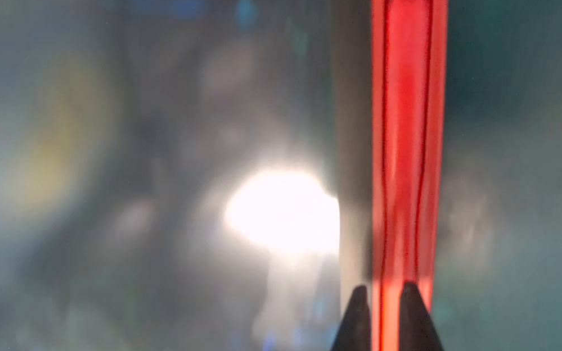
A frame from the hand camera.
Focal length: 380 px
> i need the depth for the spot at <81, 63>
4.0 in or so.
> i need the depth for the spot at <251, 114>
3.8 in or so.
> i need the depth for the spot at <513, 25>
2.7 in or so.
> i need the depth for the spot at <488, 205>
3.5 in or so.
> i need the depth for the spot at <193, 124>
4.0 in or so.
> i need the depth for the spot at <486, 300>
4.0 in or so.
